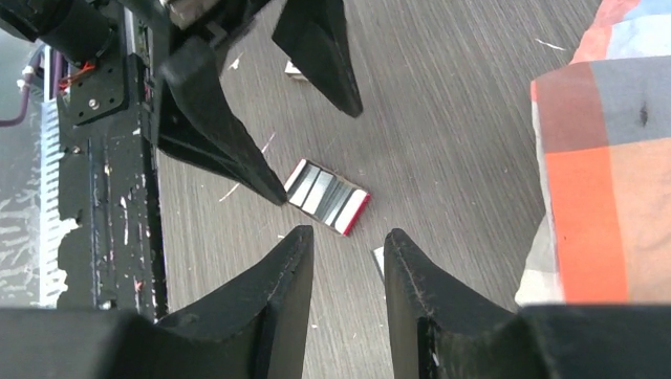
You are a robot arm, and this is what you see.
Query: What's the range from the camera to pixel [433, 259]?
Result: about 338mm
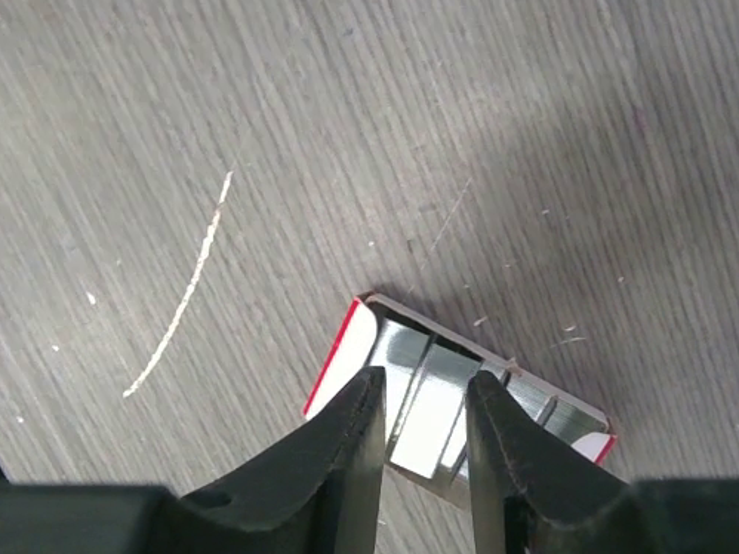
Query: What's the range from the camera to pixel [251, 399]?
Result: about 186mm
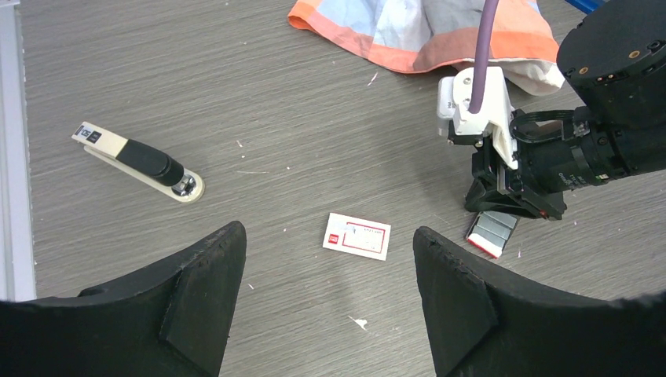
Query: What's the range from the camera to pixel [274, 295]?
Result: about 358mm
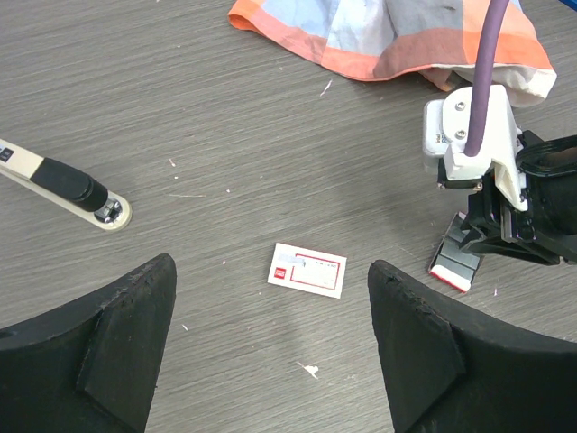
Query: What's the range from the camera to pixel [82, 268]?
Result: about 367mm
